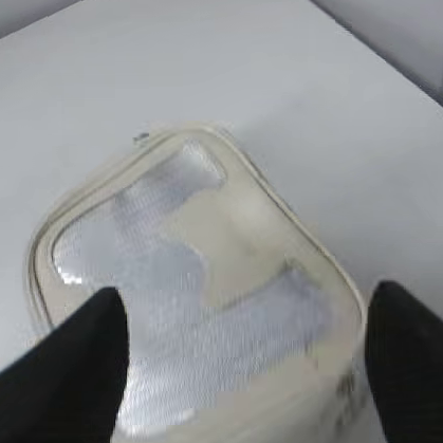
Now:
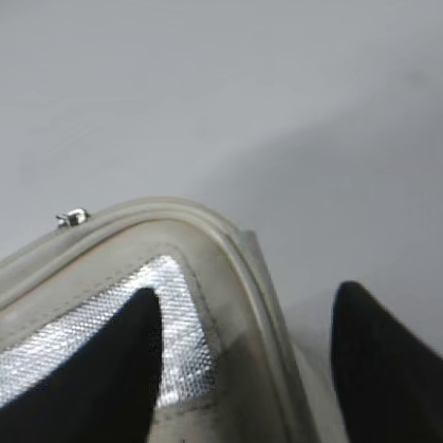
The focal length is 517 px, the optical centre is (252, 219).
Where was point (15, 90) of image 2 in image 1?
[29, 122]
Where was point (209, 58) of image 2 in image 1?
[162, 86]
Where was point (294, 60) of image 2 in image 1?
[215, 81]
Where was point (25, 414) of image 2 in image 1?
on the gripper
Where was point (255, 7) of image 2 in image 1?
[186, 55]
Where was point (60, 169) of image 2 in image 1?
[73, 162]
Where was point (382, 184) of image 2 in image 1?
[274, 136]
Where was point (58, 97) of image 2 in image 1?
[62, 122]
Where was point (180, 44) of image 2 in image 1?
[141, 81]
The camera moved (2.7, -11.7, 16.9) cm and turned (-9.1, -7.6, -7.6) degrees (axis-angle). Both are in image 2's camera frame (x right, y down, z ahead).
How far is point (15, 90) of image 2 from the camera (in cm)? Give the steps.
Match in image 1: (29, 122)
Lens distortion: small
Without the rotation = (29, 122) rotated by (9.1, 7.6, 7.6) degrees = (118, 16)
Disparity in x = 118 - 15 = 103 px
Pixels from centre = 118 - 252 = -134 px
Depth = (focal length * move right - pixels from centre * move ahead) / disparity = (517 * 2.7 - (-134) * 16.9) / 103 = (1395.9 - (-2264.6)) / 103 = 3660.5 / 103 = 35.5 cm
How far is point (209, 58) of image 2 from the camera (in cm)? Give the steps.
Match in image 1: (162, 86)
Lens distortion: small
Without the rotation = (162, 86) rotated by (9.1, 7.6, 7.6) degrees = (253, -11)
Disparity in y = -11 - 58 = -69 px
Pixels from centre = -11 - 219 = -230 px
Depth = (focal length * move down - pixels from centre * move ahead) / disparity = (517 * (-11.7) - (-230) * 16.9) / (-69) = (-6048.9 - (-3887)) / (-69) = -2161.9 / (-69) = 31.3 cm
